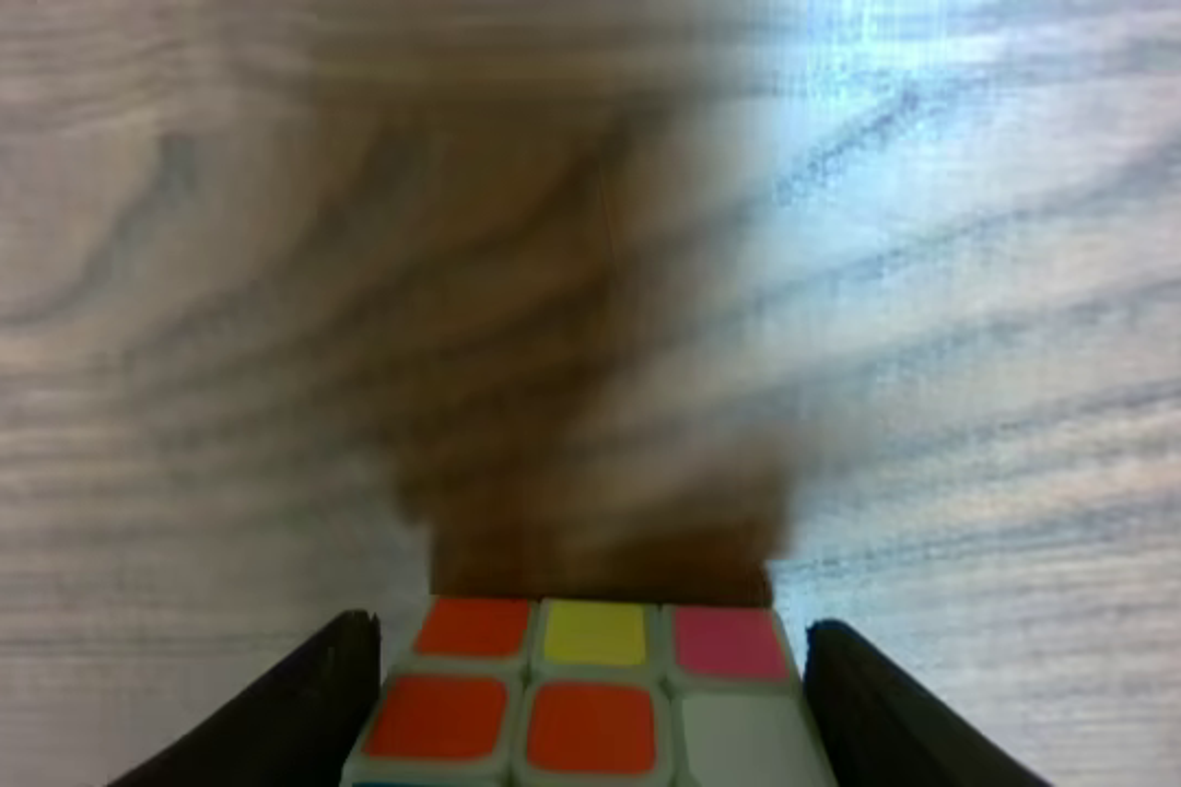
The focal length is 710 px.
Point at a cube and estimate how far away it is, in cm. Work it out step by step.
Pixel: (593, 722)
Opposite edges: (521, 732), (670, 732)
Apparent span = 670 - 521 = 149 px
Real span ≈ 1.6 cm
Depth = focal length · real span / apparent span = 710 · 1.6 / 149 = 7.6 cm
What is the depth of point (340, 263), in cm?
10.1
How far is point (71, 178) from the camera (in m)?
0.10
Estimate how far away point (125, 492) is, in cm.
11.7
